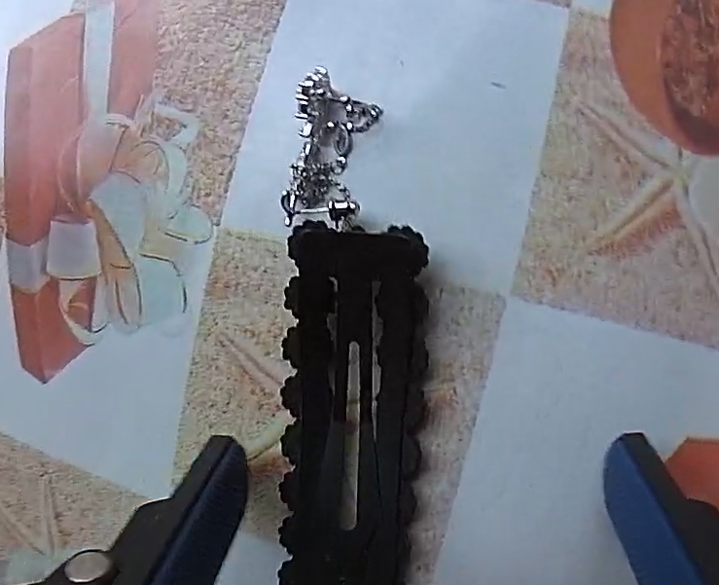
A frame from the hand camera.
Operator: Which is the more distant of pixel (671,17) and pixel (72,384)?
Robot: pixel (72,384)
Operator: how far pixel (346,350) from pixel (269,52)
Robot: 7.0cm
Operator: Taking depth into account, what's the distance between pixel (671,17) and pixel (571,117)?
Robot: 3.7cm
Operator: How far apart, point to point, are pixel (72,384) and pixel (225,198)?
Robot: 6.1cm
